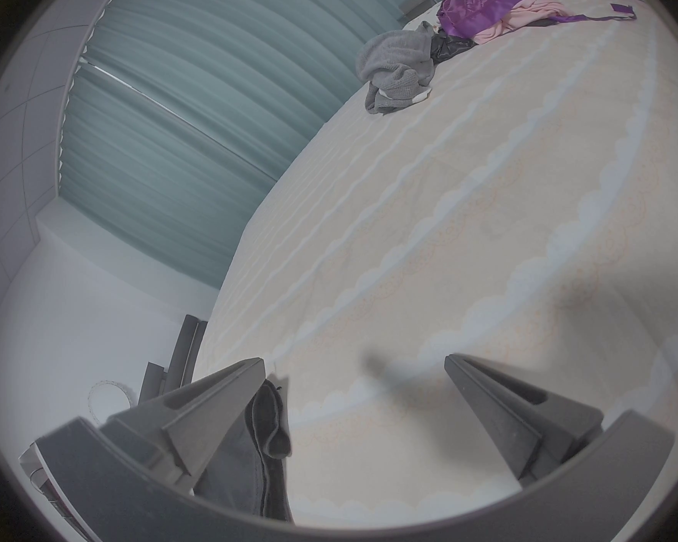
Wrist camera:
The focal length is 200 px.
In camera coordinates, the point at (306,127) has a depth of 122.0 cm.
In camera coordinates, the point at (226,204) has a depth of 156.1 cm.
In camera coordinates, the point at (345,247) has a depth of 20.5 cm.
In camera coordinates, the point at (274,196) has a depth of 86.4 cm.
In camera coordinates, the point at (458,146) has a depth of 13.7 cm.
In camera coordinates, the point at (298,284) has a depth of 25.2 cm.
